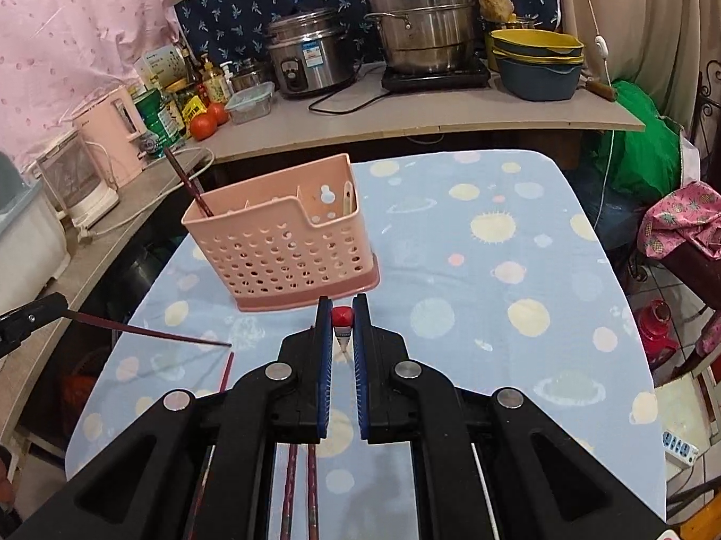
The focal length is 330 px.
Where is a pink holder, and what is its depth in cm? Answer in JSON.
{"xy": [286, 241], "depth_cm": 33.0}
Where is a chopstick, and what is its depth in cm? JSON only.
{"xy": [192, 189], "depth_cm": 35.1}
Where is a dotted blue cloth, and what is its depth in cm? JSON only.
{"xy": [499, 287], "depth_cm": 32.9}
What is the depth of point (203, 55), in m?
0.998
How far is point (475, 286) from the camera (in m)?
0.340
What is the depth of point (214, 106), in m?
0.952
